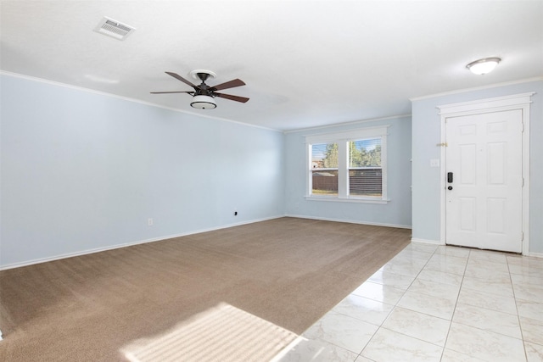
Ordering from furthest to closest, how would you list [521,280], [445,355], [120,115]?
[120,115] > [521,280] > [445,355]

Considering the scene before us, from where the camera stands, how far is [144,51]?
280cm

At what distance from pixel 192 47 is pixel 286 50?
0.97 metres

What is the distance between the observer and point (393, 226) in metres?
5.91

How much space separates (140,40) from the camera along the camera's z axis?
2576 mm

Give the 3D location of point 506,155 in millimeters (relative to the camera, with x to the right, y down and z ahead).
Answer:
(3386, -366, 3830)

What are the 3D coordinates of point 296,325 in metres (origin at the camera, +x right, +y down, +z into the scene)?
(0.19, 1.11, 2.05)

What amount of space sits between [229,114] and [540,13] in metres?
4.64

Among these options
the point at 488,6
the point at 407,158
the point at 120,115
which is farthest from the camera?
the point at 407,158

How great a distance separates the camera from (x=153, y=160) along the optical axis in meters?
4.81

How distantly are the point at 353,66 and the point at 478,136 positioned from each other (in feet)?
7.87

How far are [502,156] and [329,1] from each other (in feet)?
11.8

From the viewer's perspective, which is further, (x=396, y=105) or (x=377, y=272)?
(x=396, y=105)

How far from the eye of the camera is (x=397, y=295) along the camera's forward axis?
8.31 feet

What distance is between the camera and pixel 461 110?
4.12 meters

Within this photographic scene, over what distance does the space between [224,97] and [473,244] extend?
14.1 feet

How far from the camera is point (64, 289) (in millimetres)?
2758

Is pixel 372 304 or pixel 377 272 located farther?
pixel 377 272

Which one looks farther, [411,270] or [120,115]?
[120,115]

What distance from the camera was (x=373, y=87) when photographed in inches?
157

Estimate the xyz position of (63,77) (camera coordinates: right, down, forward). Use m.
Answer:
(-2.77, -1.38, 3.54)

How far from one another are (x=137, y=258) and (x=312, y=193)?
15.4 ft

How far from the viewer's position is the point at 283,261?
3615 millimetres
